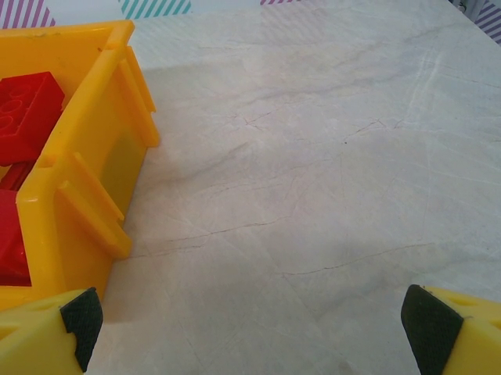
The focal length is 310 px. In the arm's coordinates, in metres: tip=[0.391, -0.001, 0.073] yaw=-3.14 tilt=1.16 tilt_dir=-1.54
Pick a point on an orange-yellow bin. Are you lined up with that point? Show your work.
Orange-yellow bin: at (75, 194)
Spot straight below the gripper: (260, 352)
Gap right in the image ≈ -0.070 m
Gap up in the image ≈ 0.044 m
Image right, in the arm's axes = (cos(yaw), sin(yaw)) = (cos(-3.14), sin(-3.14)) = (-1.000, -0.002)
Image up, in the arm's axes = (-sin(yaw), cos(yaw)) = (0.002, -1.000)
Move = gap right × image right + gap up × image up = -0.070 × (-1.000, -0.002) + 0.044 × (0.002, -1.000) = (0.070, -0.044) m
Goal = tip + move = (0.391, -0.001) + (0.070, -0.044) = (0.461, -0.045) m
Length of the move = √(0.070² + (-0.044)²) = 0.083 m
Lined up (within 0.02 m)? 0.083 ≥ 0.02, so no
